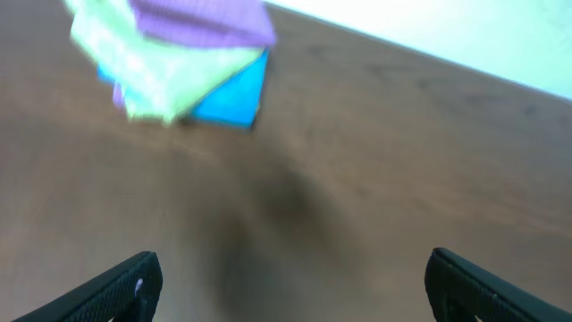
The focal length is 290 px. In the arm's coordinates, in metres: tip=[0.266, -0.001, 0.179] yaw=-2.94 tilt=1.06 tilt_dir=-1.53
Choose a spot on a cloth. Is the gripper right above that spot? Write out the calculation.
Cloth: at (191, 22)
Going straight down, the gripper lands at: (225, 316)
Offset right in the image ≈ -0.074 m
Offset up in the image ≈ 0.244 m
Image right, in the arm's axes = (cos(yaw), sin(yaw)) = (cos(-2.94), sin(-2.94)) = (-0.980, -0.200)
Image up, in the arm's axes = (-sin(yaw), cos(yaw)) = (0.200, -0.980)
Move = offset right × image right + offset up × image up = -0.074 × (-0.980, -0.200) + 0.244 × (0.200, -0.980) = (0.121, -0.224) m
New position = tip + move = (0.266, -0.001) + (0.121, -0.224) = (0.387, -0.225) m
Distance to move = √(0.121² + (-0.224)²) = 0.255 m
Lined up (within 0.02 m)? 0.255 ≥ 0.02, so no
